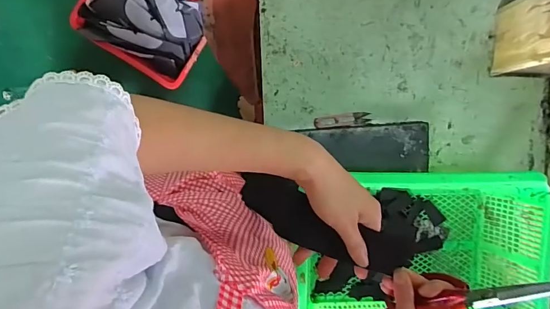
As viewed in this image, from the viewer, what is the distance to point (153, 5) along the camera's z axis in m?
1.292

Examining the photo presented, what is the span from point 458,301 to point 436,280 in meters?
0.037

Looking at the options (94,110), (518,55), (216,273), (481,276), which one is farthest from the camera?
(481,276)

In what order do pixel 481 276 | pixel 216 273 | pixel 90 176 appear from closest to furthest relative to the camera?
pixel 90 176, pixel 216 273, pixel 481 276

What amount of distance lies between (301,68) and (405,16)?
210 millimetres

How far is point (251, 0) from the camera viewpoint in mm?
704

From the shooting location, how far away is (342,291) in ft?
2.409

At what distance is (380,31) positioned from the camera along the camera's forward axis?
0.716 meters

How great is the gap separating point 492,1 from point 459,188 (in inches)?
13.43

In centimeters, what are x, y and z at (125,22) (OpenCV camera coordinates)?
(-48.6, -43.0, 128.9)

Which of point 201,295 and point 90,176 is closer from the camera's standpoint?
point 90,176

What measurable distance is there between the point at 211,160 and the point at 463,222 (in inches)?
23.41

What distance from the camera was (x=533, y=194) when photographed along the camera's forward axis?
65.0cm

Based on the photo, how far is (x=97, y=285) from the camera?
15.7cm

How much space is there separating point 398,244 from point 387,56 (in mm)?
341

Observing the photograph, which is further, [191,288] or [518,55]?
[518,55]

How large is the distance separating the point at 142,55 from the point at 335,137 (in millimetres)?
884

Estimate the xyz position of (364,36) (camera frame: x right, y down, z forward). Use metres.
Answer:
(0.157, -0.207, 0.717)

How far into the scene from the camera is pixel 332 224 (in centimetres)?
37.8

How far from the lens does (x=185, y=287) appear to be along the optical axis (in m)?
0.235

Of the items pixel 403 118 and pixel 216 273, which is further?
pixel 403 118

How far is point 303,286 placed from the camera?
59.9 centimetres

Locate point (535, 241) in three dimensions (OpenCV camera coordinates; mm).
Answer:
(418, 140, 652)
